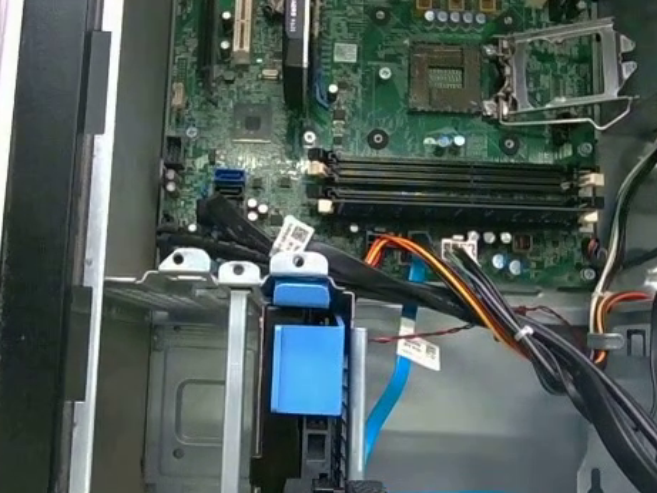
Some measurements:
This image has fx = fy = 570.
Measured from the camera, is the spot at (423, 124) farther than the spot at (52, 292)? (Y/N) Y
Measured from the camera, is the spot at (600, 351) farther than the spot at (419, 81)? (Y/N) N
I want to know how far the spot at (205, 422) is from the camera. Use m. Number only. 0.316
In this picture, how far from the camera is the spot at (351, 242) (m)? Number only. 0.318
Is the spot at (178, 63) more distant from the camera than 0.7 metres? (Y/N) N
